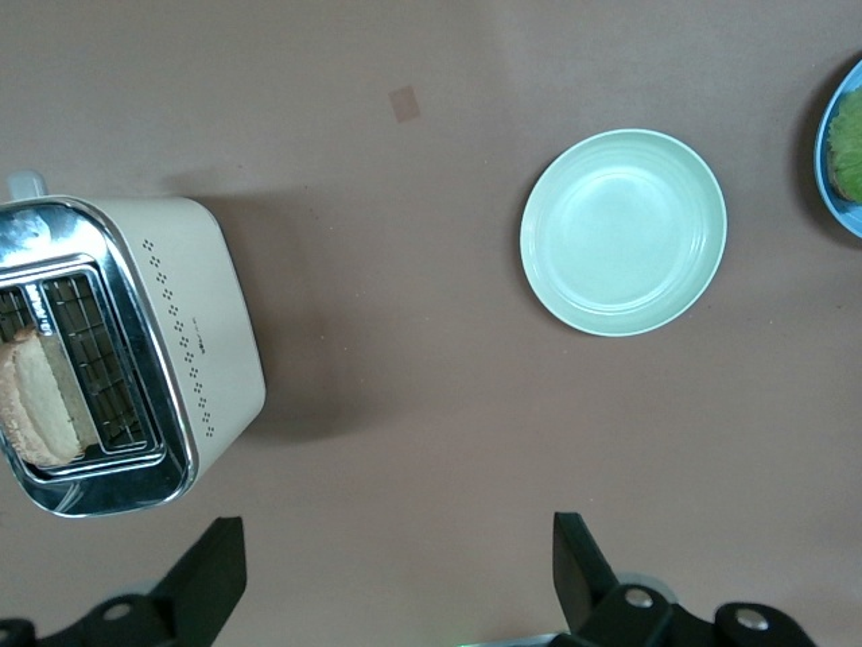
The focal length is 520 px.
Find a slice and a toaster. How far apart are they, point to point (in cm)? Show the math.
Slice: at (46, 418), depth: about 37.5 cm
Toaster: at (129, 279), depth: about 37.3 cm
Difference across the image: about 11.8 cm
Depth difference = 37.5 - 37.3 = 0.2 cm
Distance = sqrt(difference across the image^2 + depth difference^2) = sqrt(11.8^2 + 0.2^2) = 11.8 cm
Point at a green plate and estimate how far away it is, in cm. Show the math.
Pixel: (624, 228)
Opposite edges: (547, 308), (699, 156)
Span in pixels = sqrt((699 - 547)^2 + (308 - 156)^2) = 215 px
Real span: about 19.9 cm
Depth = focal length * real span / span in pixels = 520 * 19.9 / 215 = 48.1 cm
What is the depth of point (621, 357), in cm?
55.8
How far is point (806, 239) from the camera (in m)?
0.52
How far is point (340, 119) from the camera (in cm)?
51.0
